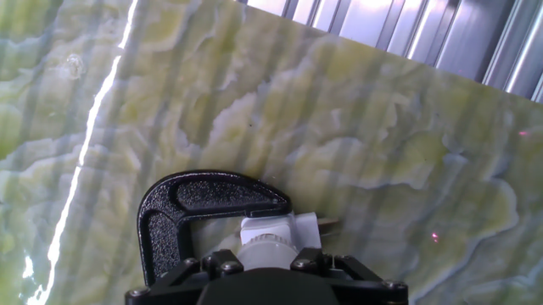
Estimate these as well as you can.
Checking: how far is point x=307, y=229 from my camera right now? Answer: I'd say 11.9 in.
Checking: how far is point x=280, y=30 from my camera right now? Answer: I'd say 12.2 in.
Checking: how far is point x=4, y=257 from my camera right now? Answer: I'd say 14.5 in.
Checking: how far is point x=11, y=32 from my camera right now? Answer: I'd say 13.4 in.
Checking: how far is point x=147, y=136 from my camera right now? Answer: I'd say 13.2 in.
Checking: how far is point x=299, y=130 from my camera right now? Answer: I'd say 12.5 in.
